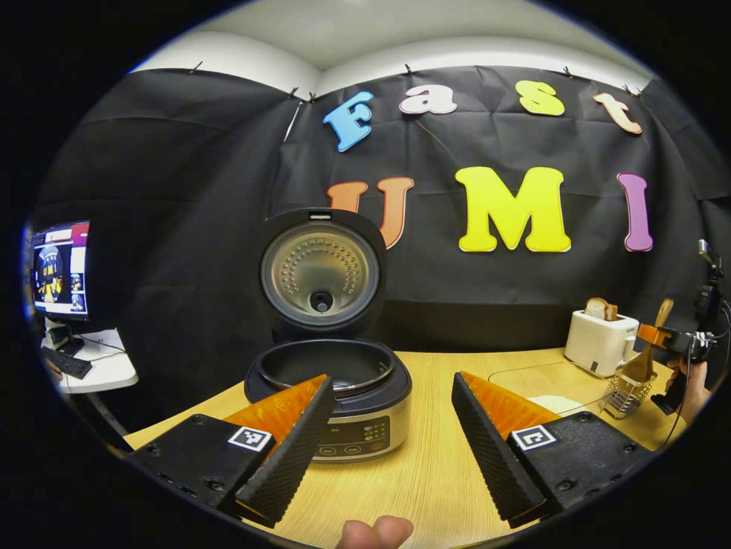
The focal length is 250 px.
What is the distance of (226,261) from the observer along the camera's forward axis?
786 millimetres

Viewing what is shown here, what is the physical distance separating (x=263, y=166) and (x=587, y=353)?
51.45 inches

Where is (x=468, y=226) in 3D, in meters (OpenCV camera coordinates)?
(0.281, -0.151, 0.610)

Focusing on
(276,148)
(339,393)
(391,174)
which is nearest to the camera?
(339,393)

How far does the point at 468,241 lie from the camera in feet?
2.007

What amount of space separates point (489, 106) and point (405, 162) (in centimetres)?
39.8

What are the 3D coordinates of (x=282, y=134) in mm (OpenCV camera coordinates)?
(-417, -734, 908)

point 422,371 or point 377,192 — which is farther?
point 377,192

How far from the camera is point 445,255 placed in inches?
25.36

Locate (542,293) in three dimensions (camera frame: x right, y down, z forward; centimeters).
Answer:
(46.9, 5.6, 51.7)

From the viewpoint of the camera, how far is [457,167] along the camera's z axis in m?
0.620

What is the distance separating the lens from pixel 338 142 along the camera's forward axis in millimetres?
840

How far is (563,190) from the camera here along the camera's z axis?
46.6cm

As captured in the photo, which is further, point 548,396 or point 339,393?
point 548,396

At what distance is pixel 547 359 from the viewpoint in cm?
46.6

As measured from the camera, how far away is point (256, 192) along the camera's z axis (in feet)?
2.823

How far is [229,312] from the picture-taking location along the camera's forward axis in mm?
789

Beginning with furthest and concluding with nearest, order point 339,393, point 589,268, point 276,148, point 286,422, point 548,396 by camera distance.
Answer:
point 276,148
point 589,268
point 548,396
point 339,393
point 286,422

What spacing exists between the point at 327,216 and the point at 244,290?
665 mm

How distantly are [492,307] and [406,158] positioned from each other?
599mm

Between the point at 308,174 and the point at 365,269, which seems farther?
the point at 308,174

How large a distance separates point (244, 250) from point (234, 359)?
1.541ft

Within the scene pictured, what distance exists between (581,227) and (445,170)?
17.66 inches
